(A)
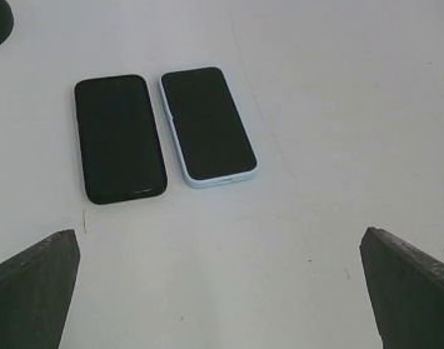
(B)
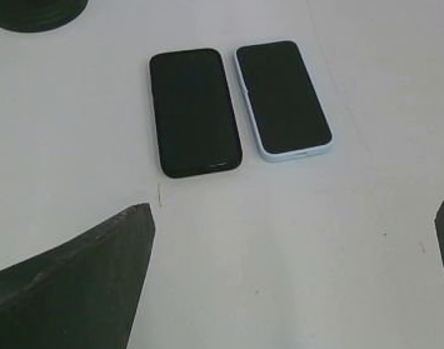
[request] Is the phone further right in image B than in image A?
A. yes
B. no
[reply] A
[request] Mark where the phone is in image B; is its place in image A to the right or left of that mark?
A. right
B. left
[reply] B
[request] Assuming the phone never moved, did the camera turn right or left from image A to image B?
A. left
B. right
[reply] A
